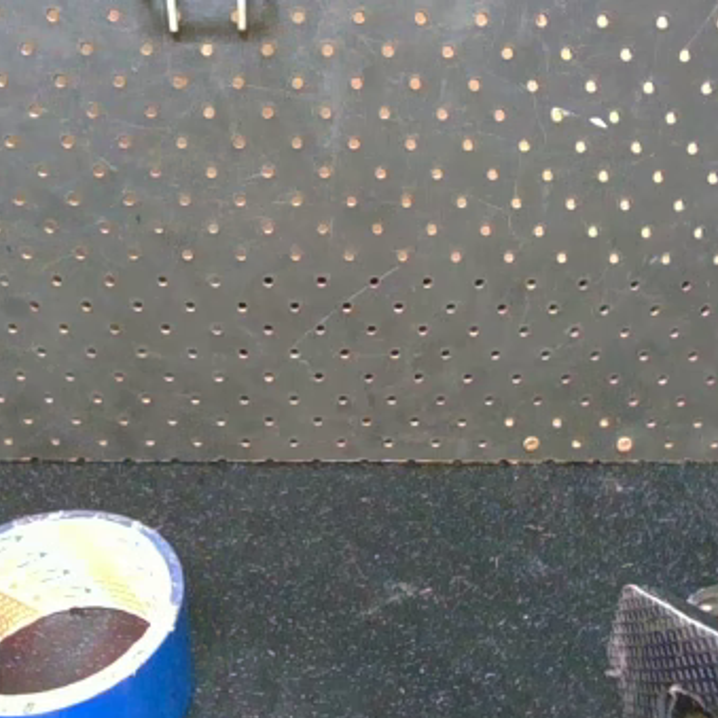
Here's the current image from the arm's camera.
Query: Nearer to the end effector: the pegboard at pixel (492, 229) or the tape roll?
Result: The tape roll.
